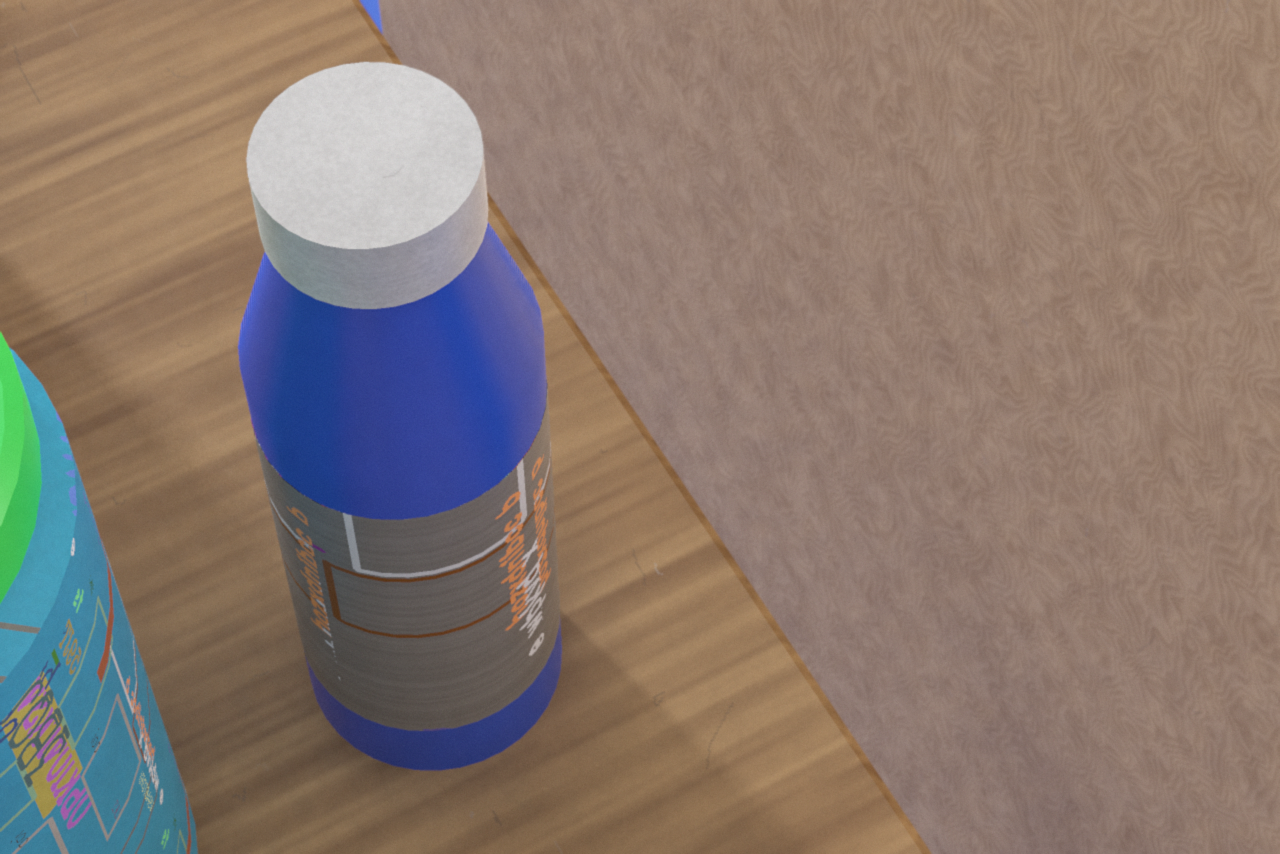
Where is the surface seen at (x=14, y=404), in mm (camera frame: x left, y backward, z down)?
(75, -331, -3)

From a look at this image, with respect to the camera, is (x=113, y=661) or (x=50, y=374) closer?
(x=113, y=661)

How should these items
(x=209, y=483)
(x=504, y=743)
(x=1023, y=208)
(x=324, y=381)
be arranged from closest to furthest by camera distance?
(x=324, y=381)
(x=504, y=743)
(x=209, y=483)
(x=1023, y=208)

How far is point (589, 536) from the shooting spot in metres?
0.477

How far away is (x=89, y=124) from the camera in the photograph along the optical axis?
52.6cm

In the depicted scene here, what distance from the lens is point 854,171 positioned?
0.990m

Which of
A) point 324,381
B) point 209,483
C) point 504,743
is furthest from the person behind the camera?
point 209,483

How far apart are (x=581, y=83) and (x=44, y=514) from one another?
911 millimetres

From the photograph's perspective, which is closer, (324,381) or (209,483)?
(324,381)

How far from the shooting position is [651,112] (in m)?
1.165

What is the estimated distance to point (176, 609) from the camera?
0.470m

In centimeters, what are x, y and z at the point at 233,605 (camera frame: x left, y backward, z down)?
(6.9, -47.0, 3.1)

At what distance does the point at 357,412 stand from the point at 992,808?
827 millimetres

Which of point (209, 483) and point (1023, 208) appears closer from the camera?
point (209, 483)

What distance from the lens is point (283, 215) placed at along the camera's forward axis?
0.344 meters

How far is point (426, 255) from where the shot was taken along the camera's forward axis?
1.135 feet

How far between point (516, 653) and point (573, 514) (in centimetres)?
5.3

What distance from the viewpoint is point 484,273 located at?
1.195 feet

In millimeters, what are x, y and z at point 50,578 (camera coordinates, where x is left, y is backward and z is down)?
(73, -339, 19)

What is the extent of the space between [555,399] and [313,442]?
0.123 m

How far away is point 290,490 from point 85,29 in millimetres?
183

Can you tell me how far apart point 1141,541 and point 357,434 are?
1.882ft

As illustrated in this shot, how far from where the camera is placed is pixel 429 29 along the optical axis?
1429mm
